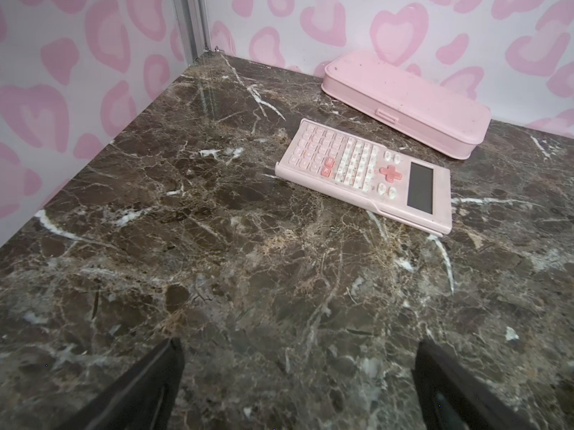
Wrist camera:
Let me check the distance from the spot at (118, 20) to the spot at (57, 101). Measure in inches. 4.4 inches
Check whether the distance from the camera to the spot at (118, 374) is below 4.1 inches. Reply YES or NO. NO
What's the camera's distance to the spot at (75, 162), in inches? 10.5 inches
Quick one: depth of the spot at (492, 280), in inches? 7.5 inches
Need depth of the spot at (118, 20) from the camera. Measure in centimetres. 27.3 centimetres
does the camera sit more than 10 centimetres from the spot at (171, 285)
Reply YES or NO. YES
